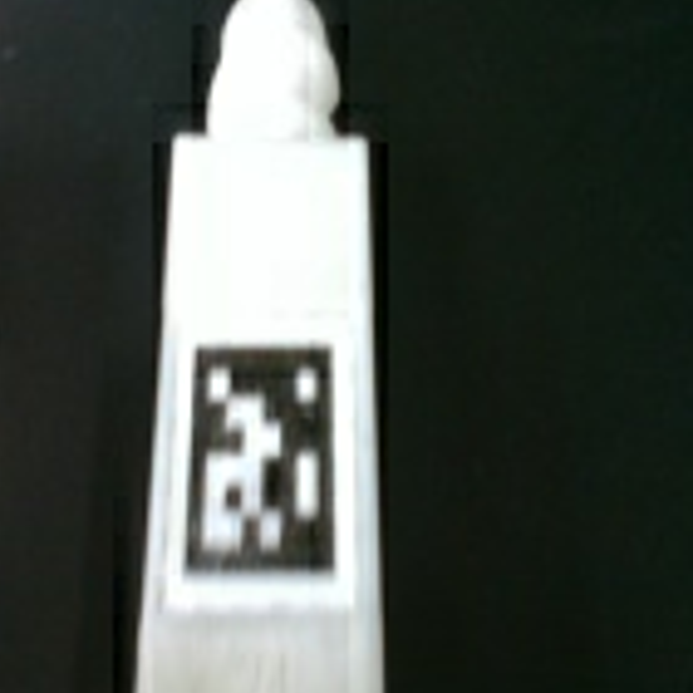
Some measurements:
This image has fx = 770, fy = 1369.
**How far is the spot at [567, 76] from me, looking through this camera, in millimetres? Digits only.**
171

**Camera-to-white leg seen at [262, 508] range, in millimetres? Digits only.**
99

**The spot at [626, 479] — depth, in millimetres? Digits only.**
140

**what is distance between the spot at [110, 606] and the spot at [361, 223]
I need it in millimetres. Digits only.**
55

**Work out how far the spot at [331, 71] is from the camera's viewpoint. I need it in millimetres. Digits only.**
141

**How far back from the lens is the spot at [184, 474], in millimetres? Digits only.**
100

**For this image, determine the depth of the spot at [361, 223]. I need it in millimetres. Digits only.**
115

**What's the camera's distance to the spot at [110, 606], in millimetres? Digits only.**
126

